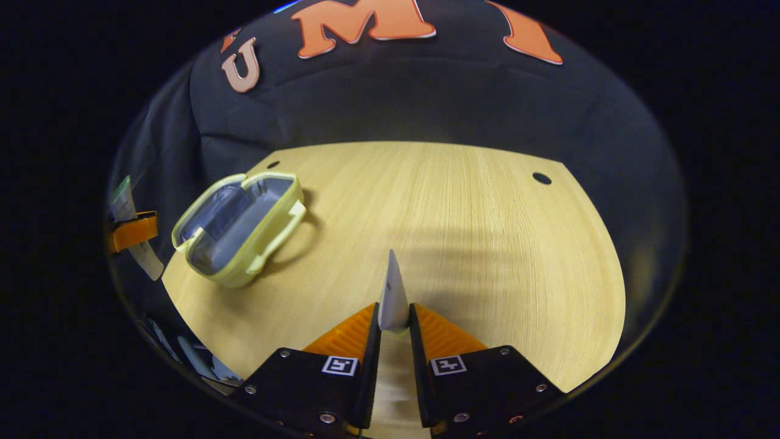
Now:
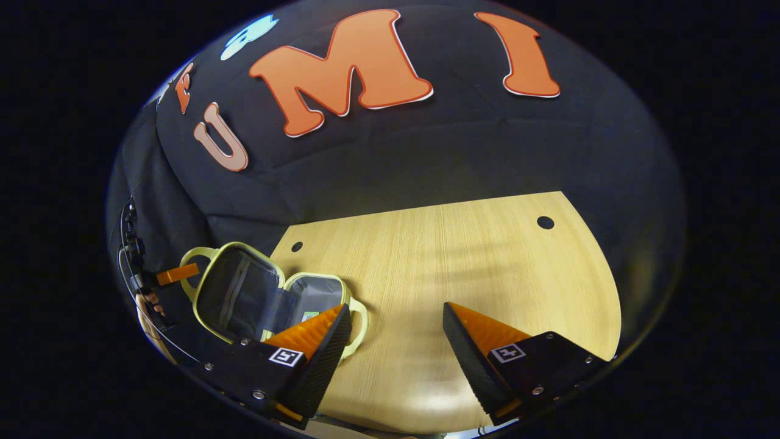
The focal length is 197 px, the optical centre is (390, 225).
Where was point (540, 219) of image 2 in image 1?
[536, 175]
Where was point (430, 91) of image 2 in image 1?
[433, 32]
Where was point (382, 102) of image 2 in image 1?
[388, 34]
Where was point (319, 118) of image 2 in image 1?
[331, 44]
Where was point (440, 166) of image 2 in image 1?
[433, 98]
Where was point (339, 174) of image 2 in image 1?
[333, 95]
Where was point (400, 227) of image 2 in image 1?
[379, 155]
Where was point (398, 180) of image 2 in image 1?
[389, 107]
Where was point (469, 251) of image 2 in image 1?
[445, 182]
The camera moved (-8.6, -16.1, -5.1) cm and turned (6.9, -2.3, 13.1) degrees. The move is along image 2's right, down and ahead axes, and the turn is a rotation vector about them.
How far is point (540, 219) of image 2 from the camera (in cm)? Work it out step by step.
Match in image 1: (536, 175)
Lens distortion: too large to triangulate
Depth by eye ≈ 45.6 cm
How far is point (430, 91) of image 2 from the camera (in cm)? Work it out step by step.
Match in image 1: (433, 32)
Lens distortion: too large to triangulate
Depth by eye ≈ 31.0 cm
